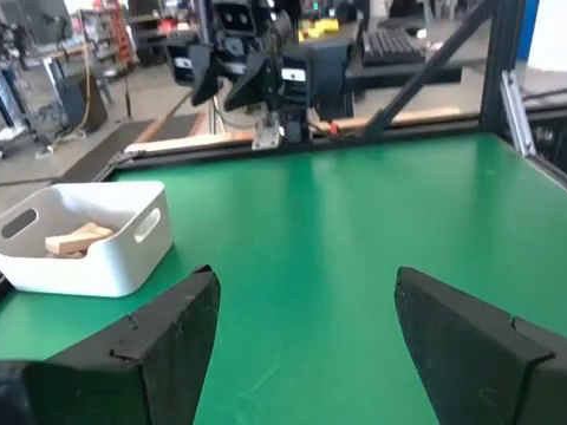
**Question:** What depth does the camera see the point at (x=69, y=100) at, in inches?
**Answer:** 151.7 inches

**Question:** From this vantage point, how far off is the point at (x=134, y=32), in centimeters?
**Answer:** 453.4 centimeters

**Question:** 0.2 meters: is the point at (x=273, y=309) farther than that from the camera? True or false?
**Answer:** true

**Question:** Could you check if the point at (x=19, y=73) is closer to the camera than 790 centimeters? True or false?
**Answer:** true

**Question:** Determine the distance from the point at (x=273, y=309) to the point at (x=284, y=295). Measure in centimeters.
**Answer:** 2.3 centimeters

